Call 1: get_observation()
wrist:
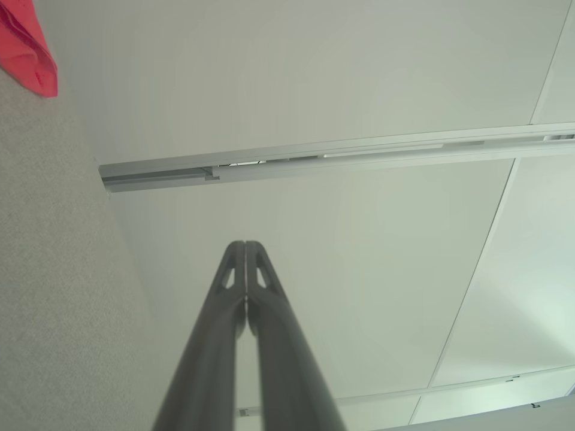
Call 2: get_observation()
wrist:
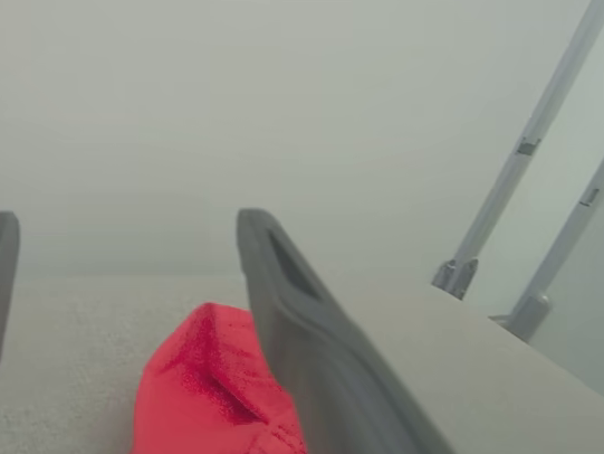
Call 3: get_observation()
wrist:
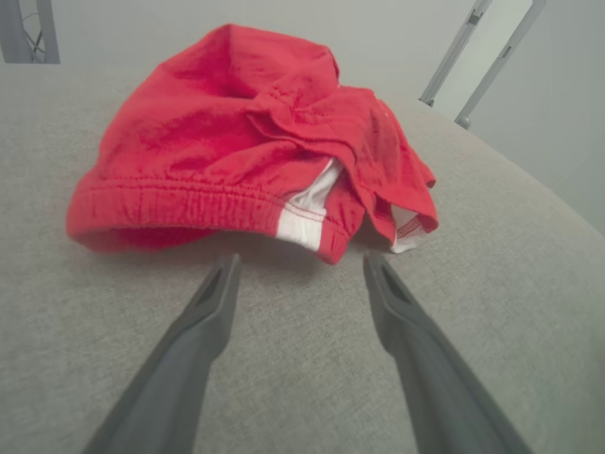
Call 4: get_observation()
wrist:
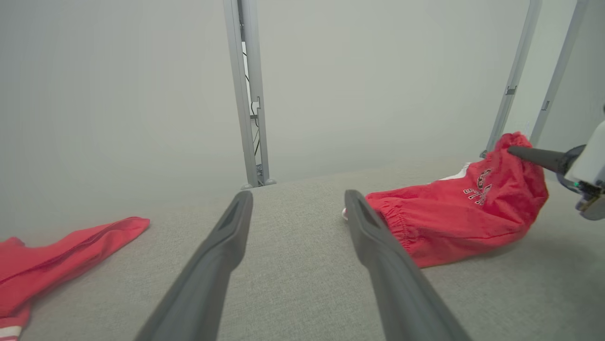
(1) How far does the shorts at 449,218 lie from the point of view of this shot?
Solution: about 25.3 cm
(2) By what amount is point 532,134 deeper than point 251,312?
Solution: about 66.3 cm
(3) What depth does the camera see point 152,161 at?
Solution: about 62.7 cm
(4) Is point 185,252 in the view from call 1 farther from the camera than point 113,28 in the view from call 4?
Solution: yes
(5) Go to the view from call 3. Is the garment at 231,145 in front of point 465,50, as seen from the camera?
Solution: yes
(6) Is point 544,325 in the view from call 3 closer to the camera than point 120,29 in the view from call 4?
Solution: yes
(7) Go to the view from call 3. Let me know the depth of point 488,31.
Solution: about 88.1 cm
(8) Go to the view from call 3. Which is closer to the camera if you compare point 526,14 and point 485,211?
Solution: point 485,211
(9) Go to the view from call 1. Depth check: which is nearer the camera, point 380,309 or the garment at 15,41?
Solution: the garment at 15,41
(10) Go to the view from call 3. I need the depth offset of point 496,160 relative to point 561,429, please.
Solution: about 25.9 cm
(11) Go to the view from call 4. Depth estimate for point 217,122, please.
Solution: about 63.8 cm
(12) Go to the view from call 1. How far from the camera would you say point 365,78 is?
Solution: about 64.5 cm
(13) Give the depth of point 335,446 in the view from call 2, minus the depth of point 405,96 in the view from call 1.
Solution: -60.9 cm
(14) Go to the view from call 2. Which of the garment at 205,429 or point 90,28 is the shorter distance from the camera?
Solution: the garment at 205,429
